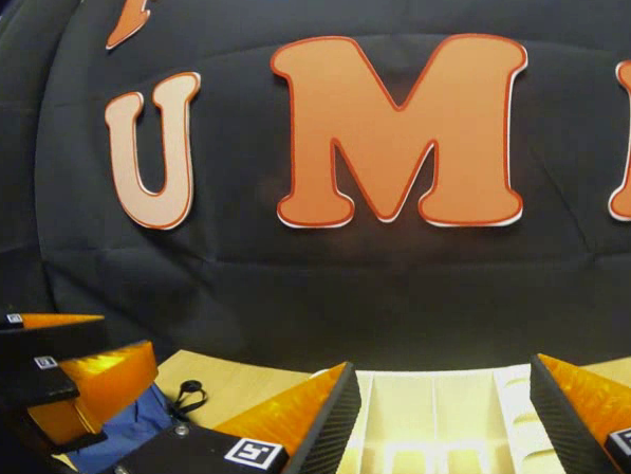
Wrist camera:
<question>what is distance of the spot at (209, 363) to the camera
A rough figure will do. Answer in a sentence.</question>
<answer>Looking through the camera, the spot at (209, 363) is about 0.80 metres away.</answer>
<question>Which would the camera see as farther away: the spot at (499, 455) or the spot at (563, 343)? Answer in a sentence.</question>
<answer>Seen from the camera, of the spot at (499, 455) and the spot at (563, 343) the further one is the spot at (563, 343).</answer>
<question>Between the spot at (381, 327) and the spot at (534, 84), which is further from where the shot was taken? Answer in a sentence.</question>
<answer>Of the spot at (534, 84) and the spot at (381, 327), the more remote from the camera is the spot at (381, 327).</answer>
